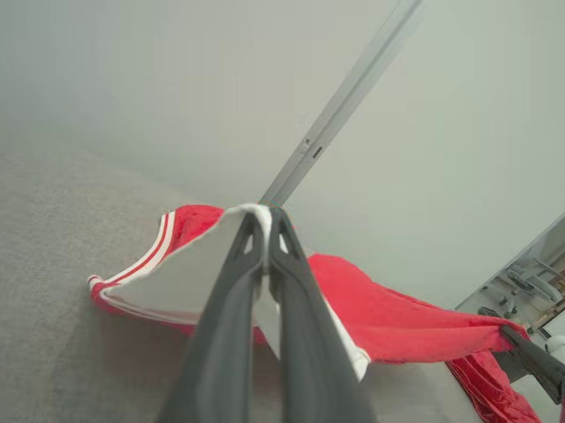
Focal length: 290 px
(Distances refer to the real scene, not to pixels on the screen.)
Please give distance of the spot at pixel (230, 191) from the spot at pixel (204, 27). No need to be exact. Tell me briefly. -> Straight line: 15 inches.
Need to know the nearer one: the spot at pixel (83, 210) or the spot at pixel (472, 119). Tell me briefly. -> The spot at pixel (83, 210) is closer.
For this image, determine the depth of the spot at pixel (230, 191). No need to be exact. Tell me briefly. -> Close to 30 inches.
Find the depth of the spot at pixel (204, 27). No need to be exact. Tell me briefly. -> 22 inches, roughly.
